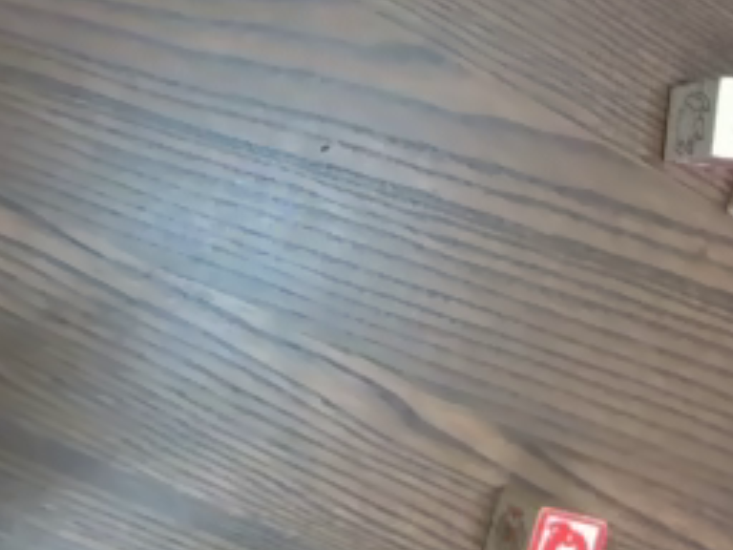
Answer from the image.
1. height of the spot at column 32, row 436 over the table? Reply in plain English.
Its height is 0.000 m.
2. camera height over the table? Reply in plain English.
The camera is at 0.335 m.
